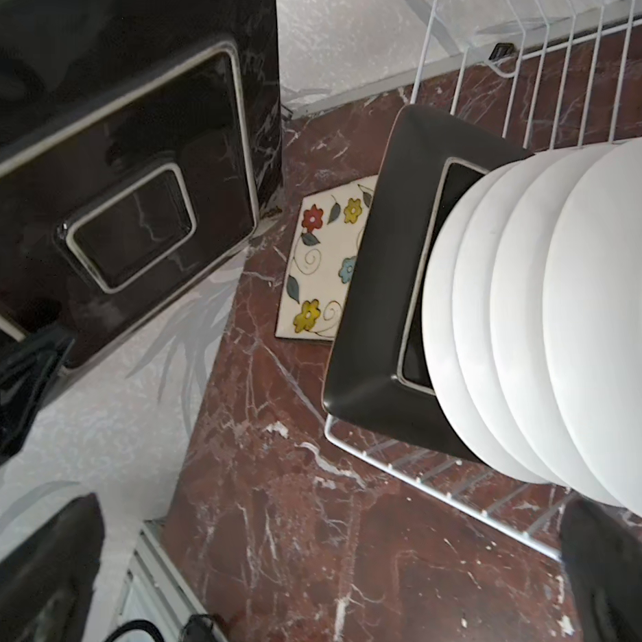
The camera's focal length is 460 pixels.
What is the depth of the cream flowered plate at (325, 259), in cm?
60.8
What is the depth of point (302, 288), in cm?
65.6
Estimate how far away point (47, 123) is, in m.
0.17
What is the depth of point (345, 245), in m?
0.62
